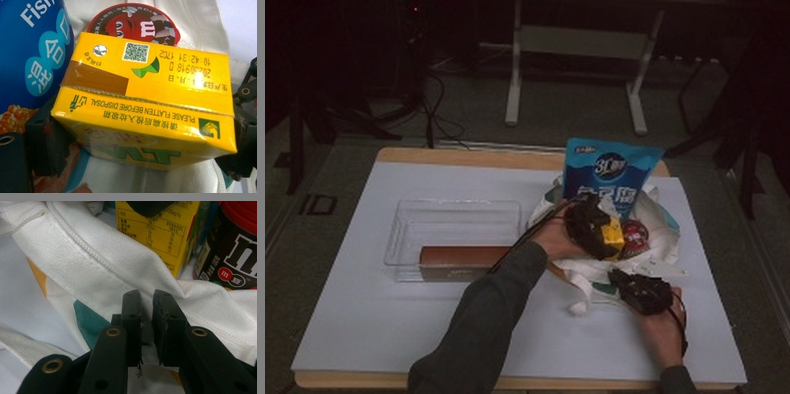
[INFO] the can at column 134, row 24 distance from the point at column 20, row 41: 0.081 m.
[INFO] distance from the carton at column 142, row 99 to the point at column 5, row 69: 0.046 m.
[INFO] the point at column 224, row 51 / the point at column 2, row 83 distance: 0.173 m.
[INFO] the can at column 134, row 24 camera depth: 0.121 m.
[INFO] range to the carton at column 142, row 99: 0.058 m.
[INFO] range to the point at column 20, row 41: 0.059 m.
